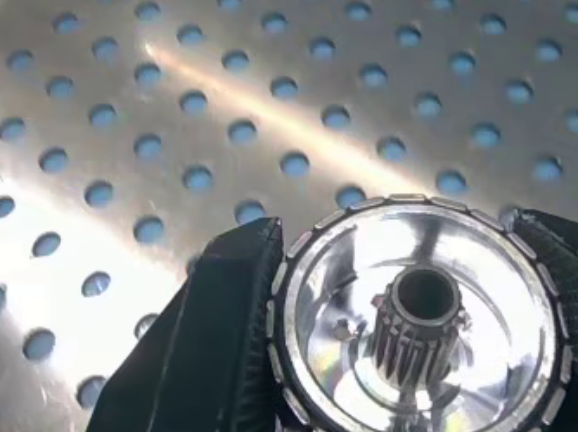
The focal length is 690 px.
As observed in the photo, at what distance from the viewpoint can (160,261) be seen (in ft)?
0.50

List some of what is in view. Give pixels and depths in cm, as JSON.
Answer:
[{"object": "roller", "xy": [417, 351], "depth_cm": 7.9}]

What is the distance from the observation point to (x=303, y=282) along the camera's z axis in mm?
85

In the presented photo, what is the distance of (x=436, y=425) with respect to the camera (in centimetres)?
7.9

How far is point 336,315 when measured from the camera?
0.09 meters

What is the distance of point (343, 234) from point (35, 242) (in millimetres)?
93

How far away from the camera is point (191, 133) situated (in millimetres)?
168

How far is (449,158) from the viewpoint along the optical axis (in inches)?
6.30

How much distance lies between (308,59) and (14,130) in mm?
76

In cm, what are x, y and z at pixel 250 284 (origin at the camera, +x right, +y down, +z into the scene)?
(-0.4, 0.8, 8.1)

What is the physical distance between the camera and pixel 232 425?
0.204ft

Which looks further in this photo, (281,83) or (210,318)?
(281,83)

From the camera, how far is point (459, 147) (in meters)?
0.16

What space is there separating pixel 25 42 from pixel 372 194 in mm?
105

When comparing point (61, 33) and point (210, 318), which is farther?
point (61, 33)

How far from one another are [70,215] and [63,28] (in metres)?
0.06

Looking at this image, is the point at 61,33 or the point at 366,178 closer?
the point at 366,178

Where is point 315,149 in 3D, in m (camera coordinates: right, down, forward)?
(0.007, -0.016, 0.164)
